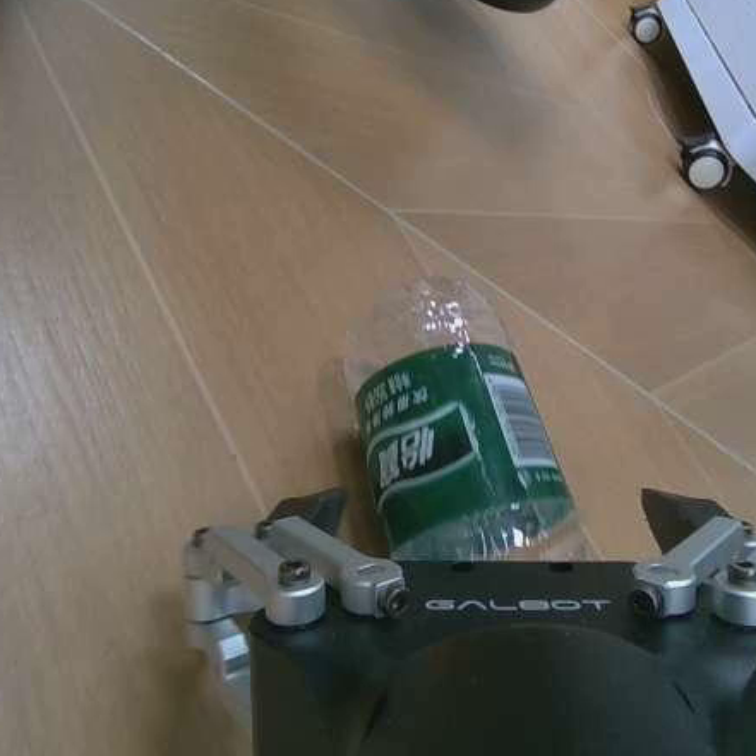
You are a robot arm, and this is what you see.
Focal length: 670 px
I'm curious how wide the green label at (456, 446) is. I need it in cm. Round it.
6 cm
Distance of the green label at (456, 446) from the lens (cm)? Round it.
20 cm
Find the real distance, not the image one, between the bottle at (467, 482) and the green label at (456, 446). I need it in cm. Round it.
1 cm
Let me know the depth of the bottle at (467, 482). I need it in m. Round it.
0.19 m
